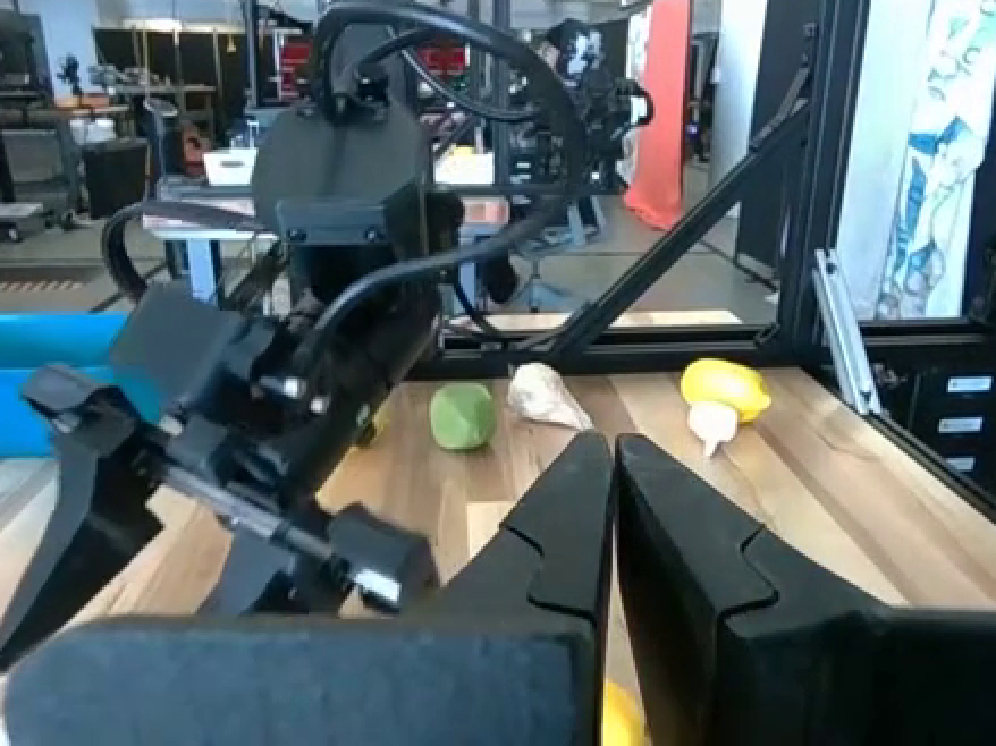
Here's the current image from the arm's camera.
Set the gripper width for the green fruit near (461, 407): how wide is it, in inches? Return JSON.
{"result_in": 1.8}
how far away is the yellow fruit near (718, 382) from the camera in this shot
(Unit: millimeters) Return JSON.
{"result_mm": 541}
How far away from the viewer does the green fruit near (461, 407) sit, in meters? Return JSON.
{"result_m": 0.501}
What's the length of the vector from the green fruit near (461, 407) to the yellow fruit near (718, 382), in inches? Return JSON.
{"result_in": 7.4}
